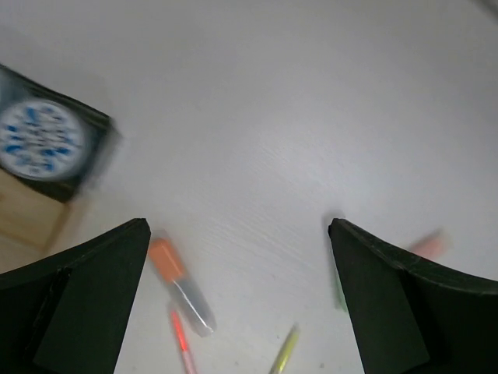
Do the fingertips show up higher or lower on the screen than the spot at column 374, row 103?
lower
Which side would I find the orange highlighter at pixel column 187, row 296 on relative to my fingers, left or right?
left
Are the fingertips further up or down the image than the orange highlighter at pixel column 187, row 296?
up
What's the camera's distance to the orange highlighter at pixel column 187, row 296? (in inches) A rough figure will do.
13 inches
